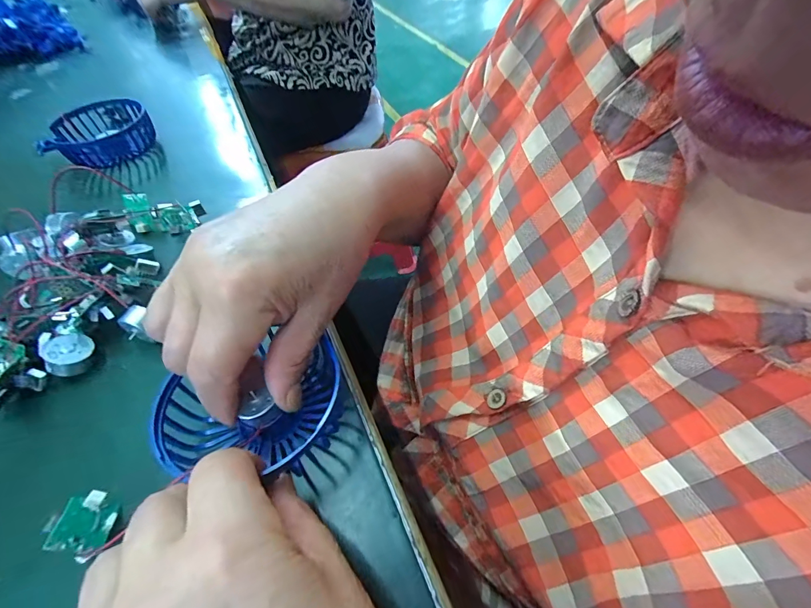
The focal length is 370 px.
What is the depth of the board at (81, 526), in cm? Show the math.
Edge pixels: (106, 492), (49, 551)
Physical size ≈ 3.7 cm
Apparent size = sqrt((106 - 49)^2 + (551 - 492)^2) = 82 px
Depth = focal length * physical size / apparent size = 370 * 3.7 / 82 = 16.7 cm
